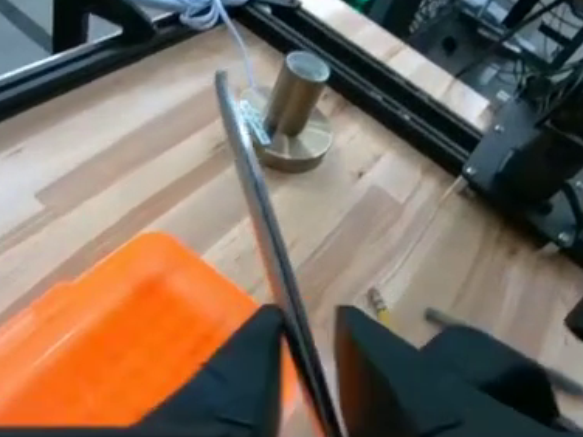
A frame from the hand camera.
Query: By how much does the camera's distance to pixel (x=103, y=106) exceed its distance to the orange lid at pixel (x=79, y=347)? [m] No need to be exact.
Result: Around 0.14 m, I think.
Query: How far would I have to move to get from the orange lid at pixel (x=79, y=347) to pixel (x=514, y=169) in a straight line? [m] No need to be exact.
Result: Just about 0.43 m.
Query: camera to pixel (x=475, y=292) distance pls
[m] No need to be exact.
Result: It's roughly 0.44 m from the lens.
Query: Check: pixel (x=458, y=22) nearer than 1 m to camera? Answer yes or no.
Result: No.
Query: which of pixel (x=482, y=247) and pixel (x=403, y=19) does the camera see from farther away
Result: Pixel (x=403, y=19).
Query: How far away from the viewer does pixel (x=73, y=368) sit? [m] No need to be exact.
Result: Approximately 0.28 m.
Query: Depth of pixel (x=514, y=169) from the viewer? [m] No need to be exact.
Result: Estimated at 0.51 m.
